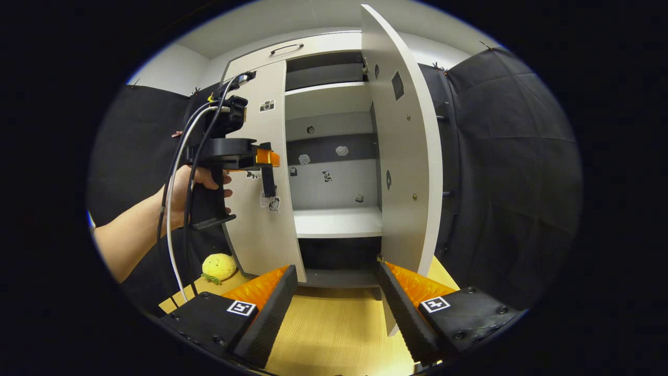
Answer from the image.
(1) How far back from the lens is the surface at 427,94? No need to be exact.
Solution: The camera is 11 centimeters from the surface at 427,94.
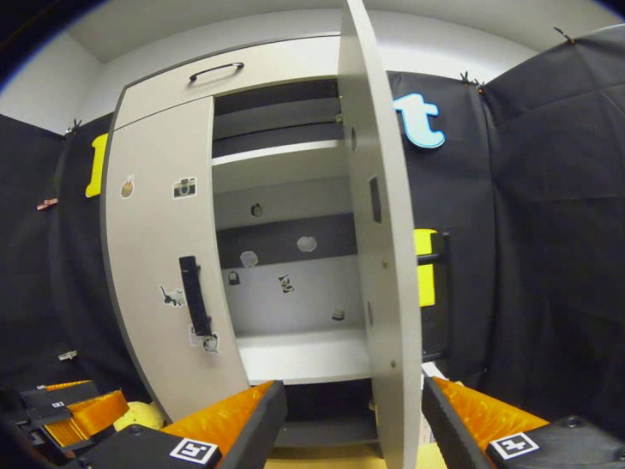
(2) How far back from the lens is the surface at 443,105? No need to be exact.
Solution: The camera is 90 centimeters from the surface at 443,105.
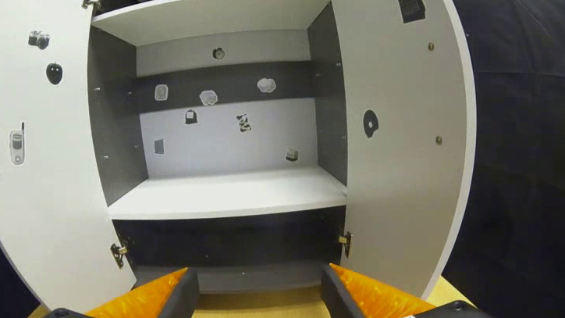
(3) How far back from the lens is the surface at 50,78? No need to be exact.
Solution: The camera is 23 centimeters from the surface at 50,78.
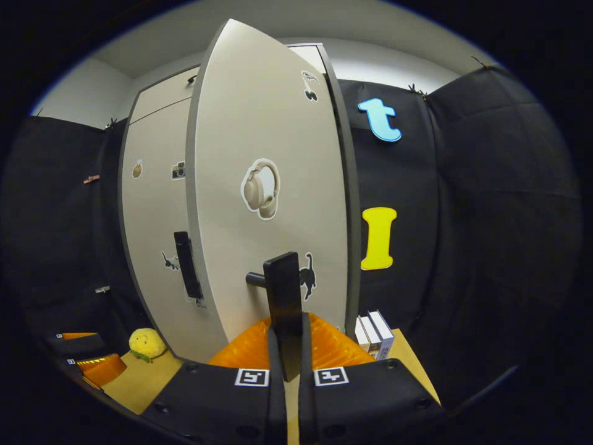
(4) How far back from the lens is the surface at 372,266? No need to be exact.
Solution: The camera is 79 centimeters from the surface at 372,266.
